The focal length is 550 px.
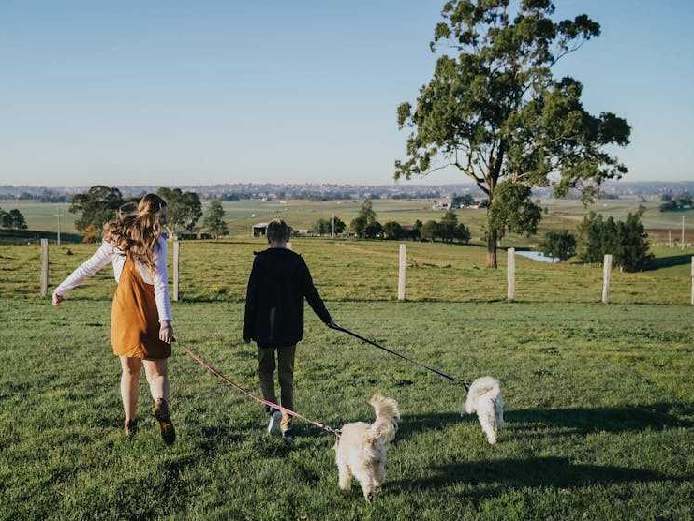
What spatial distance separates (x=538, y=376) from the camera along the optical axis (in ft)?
27.7

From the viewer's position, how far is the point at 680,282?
103 feet

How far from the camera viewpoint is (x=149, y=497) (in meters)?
4.26

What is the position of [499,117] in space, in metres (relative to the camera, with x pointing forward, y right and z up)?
(32.07, 8.85, 8.28)

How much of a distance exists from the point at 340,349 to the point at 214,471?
5613 mm

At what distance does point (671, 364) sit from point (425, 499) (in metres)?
7.03

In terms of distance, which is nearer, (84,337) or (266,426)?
(266,426)

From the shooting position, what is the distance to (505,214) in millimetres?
30580

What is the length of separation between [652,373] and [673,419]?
243 cm

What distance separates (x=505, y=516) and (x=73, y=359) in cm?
703

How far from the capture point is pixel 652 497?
4.48 m

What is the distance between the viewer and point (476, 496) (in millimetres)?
4451

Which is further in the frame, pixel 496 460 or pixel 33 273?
pixel 33 273

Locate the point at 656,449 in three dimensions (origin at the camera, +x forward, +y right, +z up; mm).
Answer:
(5483, 3064, -1872)

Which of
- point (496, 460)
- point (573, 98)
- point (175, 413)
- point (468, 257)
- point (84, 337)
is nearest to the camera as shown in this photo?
point (496, 460)

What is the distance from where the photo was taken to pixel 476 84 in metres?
30.0

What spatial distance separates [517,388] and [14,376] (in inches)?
271

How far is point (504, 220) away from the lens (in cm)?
3080

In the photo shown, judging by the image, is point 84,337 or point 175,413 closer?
point 175,413

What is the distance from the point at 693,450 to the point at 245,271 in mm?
24191

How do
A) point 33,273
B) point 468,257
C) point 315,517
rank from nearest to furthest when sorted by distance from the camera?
1. point 315,517
2. point 33,273
3. point 468,257

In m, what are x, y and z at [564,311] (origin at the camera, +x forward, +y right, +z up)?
(17.45, 6.86, -1.61)

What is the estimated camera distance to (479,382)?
5.89 meters
